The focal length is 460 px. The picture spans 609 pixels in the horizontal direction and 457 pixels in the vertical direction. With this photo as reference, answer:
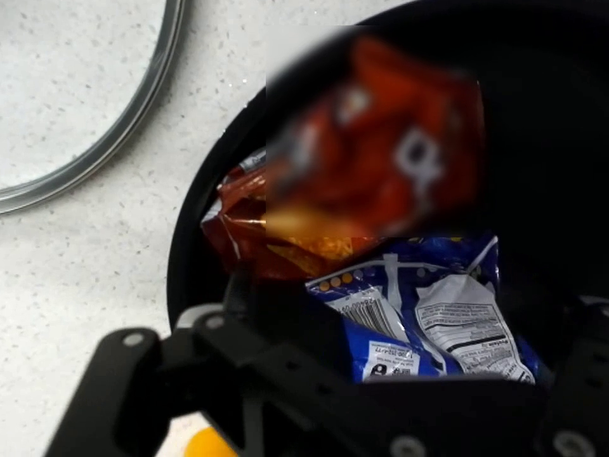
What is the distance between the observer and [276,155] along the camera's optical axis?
19.4cm

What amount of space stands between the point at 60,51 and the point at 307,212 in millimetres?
144

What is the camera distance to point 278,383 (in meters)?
0.09

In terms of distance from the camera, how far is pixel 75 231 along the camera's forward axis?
26.1cm

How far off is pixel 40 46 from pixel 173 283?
0.429 feet

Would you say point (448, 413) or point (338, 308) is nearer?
point (448, 413)

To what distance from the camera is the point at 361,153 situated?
195 millimetres

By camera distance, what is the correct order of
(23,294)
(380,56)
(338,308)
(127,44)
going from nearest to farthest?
(380,56)
(127,44)
(338,308)
(23,294)

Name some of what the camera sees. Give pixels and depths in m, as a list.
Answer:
- blue bag (466, 317): 0.259 m
- red bag (288, 260): 0.226 m

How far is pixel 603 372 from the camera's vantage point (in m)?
0.09

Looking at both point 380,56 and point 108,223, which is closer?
point 380,56

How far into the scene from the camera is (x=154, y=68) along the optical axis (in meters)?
0.22

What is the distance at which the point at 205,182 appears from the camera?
0.624 feet

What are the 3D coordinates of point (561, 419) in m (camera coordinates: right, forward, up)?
(0.041, 0.076, -0.031)

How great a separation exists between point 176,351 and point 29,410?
0.911 ft

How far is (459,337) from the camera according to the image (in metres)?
0.26

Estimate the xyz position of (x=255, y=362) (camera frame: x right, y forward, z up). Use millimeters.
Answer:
(-10, 95, -27)

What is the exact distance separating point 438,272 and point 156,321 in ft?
0.57
